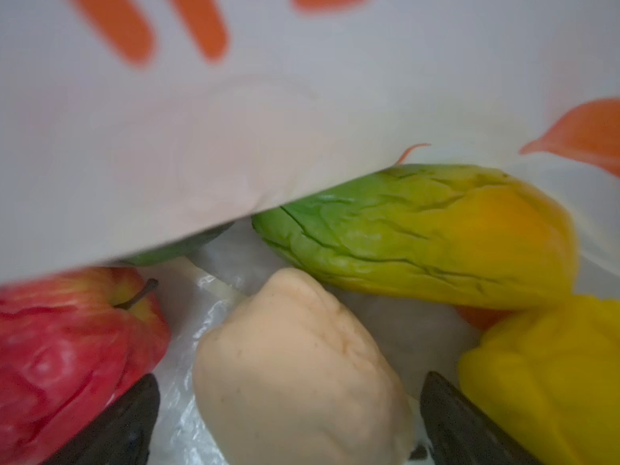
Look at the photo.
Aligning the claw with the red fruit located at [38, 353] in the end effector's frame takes 8 centimetres left and 1 centimetre up.
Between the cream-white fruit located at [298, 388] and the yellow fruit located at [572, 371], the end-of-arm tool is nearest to the cream-white fruit.
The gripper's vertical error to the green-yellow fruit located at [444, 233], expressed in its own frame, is 5 centimetres up.
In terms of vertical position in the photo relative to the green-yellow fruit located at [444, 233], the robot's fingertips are further down.
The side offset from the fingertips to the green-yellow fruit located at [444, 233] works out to 5 centimetres right.
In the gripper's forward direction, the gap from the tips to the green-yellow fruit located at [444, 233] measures 2 centimetres.
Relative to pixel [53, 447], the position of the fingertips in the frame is higher.
